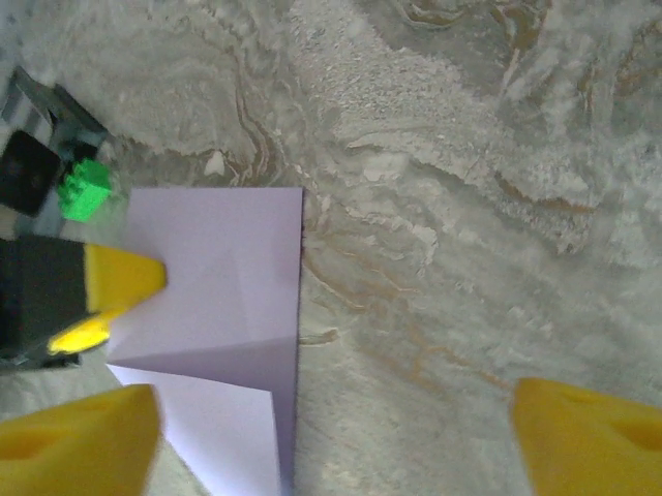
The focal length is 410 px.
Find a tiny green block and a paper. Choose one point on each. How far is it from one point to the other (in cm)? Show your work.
Tiny green block: pixel (86, 188), depth ≈ 34.7 cm
Paper: pixel (212, 340), depth ≈ 22.7 cm
Offset in the image plane ≈ 17.9 cm
Depth offset = 34.7 - 22.7 = 12.0 cm
Distance = √(offset in the image plane² + depth offset²) = √(17.9² + 12.0²) = 21.6 cm
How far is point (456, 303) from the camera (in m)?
0.169
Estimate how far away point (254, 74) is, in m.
0.276
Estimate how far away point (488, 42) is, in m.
0.184
